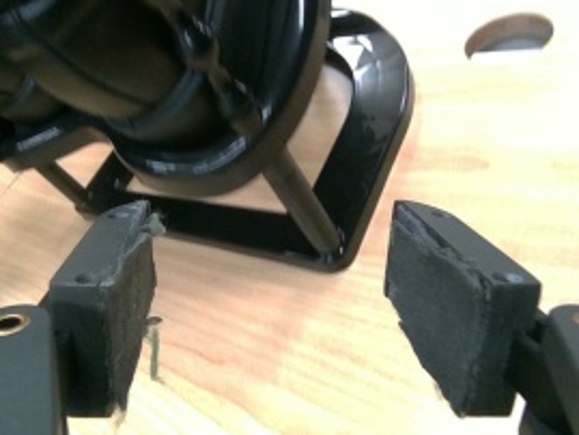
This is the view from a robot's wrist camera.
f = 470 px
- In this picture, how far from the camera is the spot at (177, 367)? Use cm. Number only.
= 27.2
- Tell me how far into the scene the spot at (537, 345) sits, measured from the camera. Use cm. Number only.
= 7.2
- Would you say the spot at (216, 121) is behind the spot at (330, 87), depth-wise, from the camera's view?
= no
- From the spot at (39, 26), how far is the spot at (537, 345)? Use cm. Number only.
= 15.9
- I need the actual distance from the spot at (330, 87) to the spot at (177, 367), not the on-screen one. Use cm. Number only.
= 23.3
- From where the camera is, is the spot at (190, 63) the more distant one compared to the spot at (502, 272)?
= yes
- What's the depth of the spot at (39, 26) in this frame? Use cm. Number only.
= 14.3
